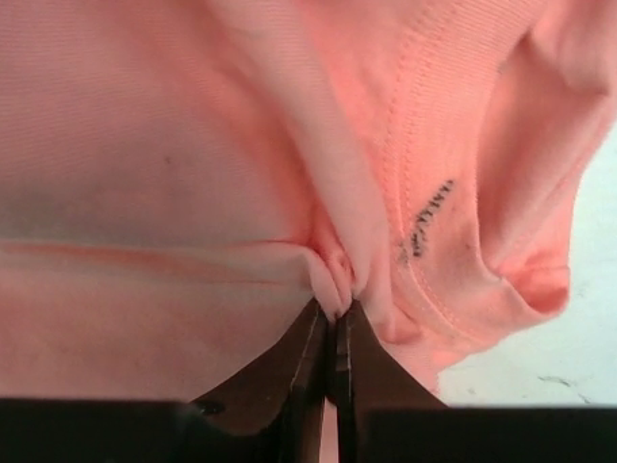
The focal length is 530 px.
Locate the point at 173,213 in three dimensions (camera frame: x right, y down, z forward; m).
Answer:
(-0.033, -0.004, 0.133)

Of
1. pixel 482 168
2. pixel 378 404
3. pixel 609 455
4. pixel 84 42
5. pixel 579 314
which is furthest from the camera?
pixel 579 314

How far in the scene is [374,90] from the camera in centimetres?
12.7

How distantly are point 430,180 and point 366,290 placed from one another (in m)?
0.034

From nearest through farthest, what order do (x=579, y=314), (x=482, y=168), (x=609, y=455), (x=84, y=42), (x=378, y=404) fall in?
(x=609, y=455) < (x=378, y=404) < (x=84, y=42) < (x=482, y=168) < (x=579, y=314)

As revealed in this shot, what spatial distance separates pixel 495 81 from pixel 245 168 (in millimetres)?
66

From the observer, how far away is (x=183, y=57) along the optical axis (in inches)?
4.80

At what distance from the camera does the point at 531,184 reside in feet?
0.445

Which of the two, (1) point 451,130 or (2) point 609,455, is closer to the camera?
(2) point 609,455

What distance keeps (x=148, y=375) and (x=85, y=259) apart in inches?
1.56

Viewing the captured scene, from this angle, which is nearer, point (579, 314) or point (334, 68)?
point (334, 68)

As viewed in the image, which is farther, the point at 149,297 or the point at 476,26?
the point at 149,297

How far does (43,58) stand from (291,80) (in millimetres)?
52

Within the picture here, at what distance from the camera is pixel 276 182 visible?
0.133 m

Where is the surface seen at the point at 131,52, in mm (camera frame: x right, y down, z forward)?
(-38, -39, 120)

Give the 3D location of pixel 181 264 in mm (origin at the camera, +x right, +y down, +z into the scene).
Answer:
(-33, 9, 141)

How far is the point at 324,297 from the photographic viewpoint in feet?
0.451

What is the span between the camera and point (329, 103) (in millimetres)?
124

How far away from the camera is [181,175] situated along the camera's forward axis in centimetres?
13.0

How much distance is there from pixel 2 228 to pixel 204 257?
47 mm

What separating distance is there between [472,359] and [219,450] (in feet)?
0.501

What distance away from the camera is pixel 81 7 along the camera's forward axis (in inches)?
4.55

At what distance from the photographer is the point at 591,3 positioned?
0.396 ft
